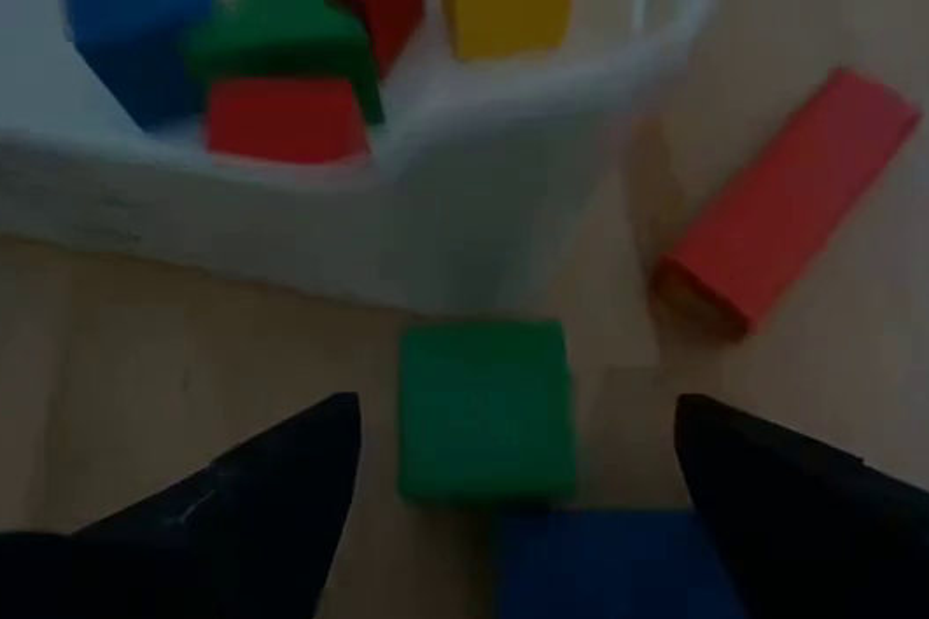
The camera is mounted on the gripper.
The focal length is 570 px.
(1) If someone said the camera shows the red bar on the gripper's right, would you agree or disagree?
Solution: Agree.
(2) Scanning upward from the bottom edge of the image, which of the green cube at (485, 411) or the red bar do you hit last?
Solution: The red bar.
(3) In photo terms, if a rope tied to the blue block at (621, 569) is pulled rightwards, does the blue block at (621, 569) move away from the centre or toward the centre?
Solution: Away from the centre.
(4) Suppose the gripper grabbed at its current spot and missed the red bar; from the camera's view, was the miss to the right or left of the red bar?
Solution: Left.
